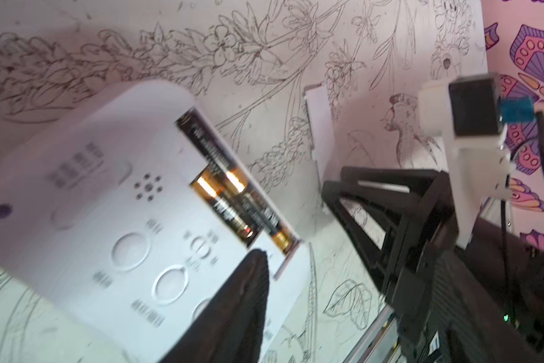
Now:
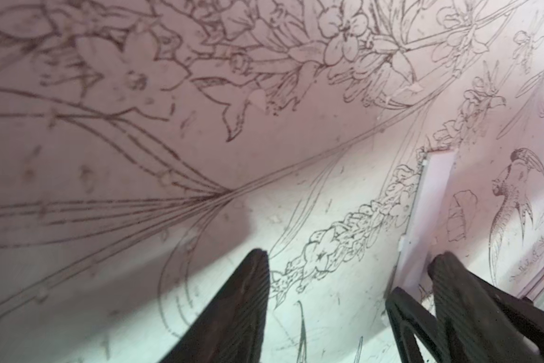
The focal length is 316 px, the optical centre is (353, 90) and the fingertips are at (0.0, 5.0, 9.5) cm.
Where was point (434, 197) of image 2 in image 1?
[324, 129]
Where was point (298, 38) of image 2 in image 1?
[194, 55]
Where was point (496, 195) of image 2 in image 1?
[390, 130]
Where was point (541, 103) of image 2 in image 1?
[401, 59]
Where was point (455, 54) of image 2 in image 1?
[306, 42]
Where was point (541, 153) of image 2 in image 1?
[419, 94]
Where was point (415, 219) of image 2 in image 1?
[316, 148]
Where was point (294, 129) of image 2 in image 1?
[209, 105]
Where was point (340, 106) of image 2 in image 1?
[234, 87]
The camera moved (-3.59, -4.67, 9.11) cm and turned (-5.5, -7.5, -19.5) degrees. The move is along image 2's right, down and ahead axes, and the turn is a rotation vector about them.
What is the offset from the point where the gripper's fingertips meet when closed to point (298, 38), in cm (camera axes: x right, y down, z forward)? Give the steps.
Match in image 1: (194, 55)
Lens distortion: small
Without the rotation = (194, 55) rotated by (5.5, 7.5, 19.5) degrees = (264, -16)
Disparity in y = -16 - 38 = -54 px
Pixels from centre = -16 - 90 = -106 px
Depth = (focal length * move down - pixels from centre * move ahead) / disparity = (316 * (-4.67) - (-106) * 9.11) / (-54) = (-1475.72 - (-965.66)) / (-54) = -510.06 / (-54) = 9.4 cm
Right of the camera = (x - centre x) * depth / focal length = (298 - 353) * 9.4 / 316 = -1.6 cm
Down from the camera = (y - centre y) * depth / focal length = (38 - 90) * 9.4 / 316 = -1.5 cm
Offset = (right, down, depth) - fingertips = (-1.6, -1.5, 9.4) - (0.0, 5.0, 9.5) = (-1.6, -6.5, -0.1) cm
If I closed now, would that point be between the fingertips? no
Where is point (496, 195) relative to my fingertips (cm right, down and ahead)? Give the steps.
Match in image 1: (390, 130)
Lens distortion: small
Without the rotation = (390, 130) rotated by (5.5, 7.5, 19.5) degrees = (421, 118)
Disparity in y = 118 - 195 = -77 px
Pixels from centre = 118 - 90 = 28 px
Depth = (focal length * move down - pixels from centre * move ahead) / disparity = (316 * (-4.67) - 28 * 9.11) / (-77) = (-1475.72 - 255.08) / (-77) = -1730.8 / (-77) = 22.5 cm
Right of the camera ≈ 10.3 cm
Down from the camera ≈ 7.0 cm
Offset = (right, down, depth) - fingertips = (10.3, 7.0, 22.5) - (0.0, 5.0, 9.5) = (10.3, 2.0, 13.0) cm
If I closed now, would that point be between the fingertips? no
